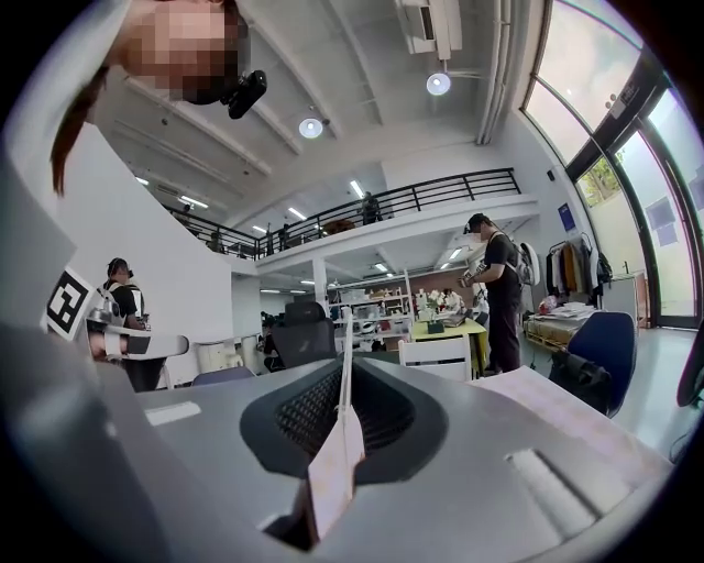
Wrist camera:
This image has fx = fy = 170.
| estimated depth of point (223, 148) | 12.1 ft. |
| Euclidean point (223, 148)–point (315, 243) | 15.1 ft. |
| point (381, 180) observed depth | 18.4 ft. |
| estimated depth of point (299, 151) | 14.9 ft. |
